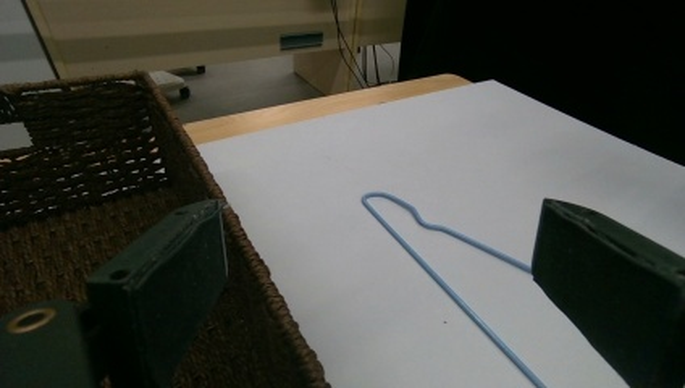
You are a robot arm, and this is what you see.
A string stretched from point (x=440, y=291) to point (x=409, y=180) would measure 15cm.
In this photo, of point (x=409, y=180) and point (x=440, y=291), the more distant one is point (x=409, y=180).
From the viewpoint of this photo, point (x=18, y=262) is 27cm away.
